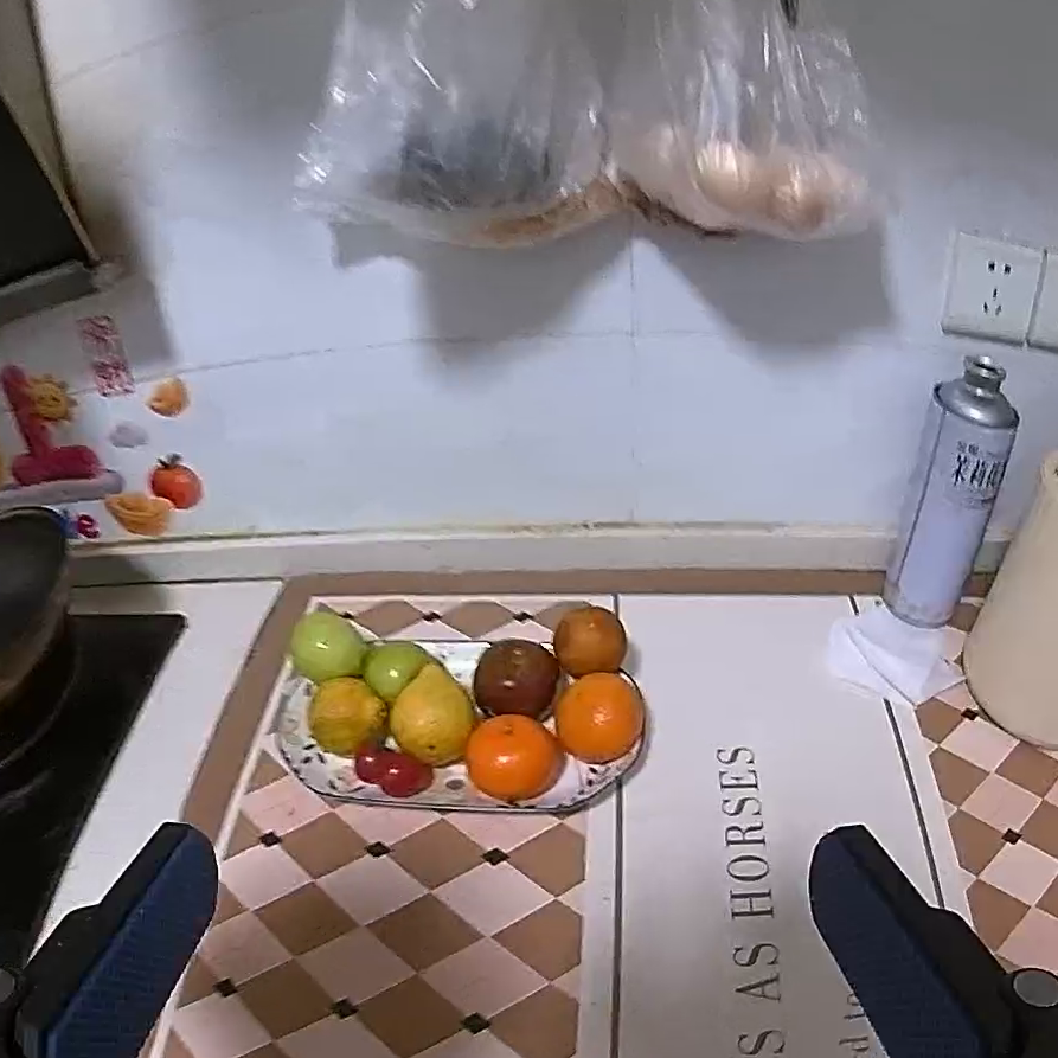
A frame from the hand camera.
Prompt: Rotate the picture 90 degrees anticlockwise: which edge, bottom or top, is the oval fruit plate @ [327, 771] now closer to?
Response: Bottom

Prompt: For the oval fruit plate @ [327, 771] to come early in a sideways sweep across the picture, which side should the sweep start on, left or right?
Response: Left

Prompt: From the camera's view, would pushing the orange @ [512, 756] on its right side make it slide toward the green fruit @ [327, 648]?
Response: Yes

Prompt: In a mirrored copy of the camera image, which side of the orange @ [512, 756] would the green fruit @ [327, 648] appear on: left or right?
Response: Right

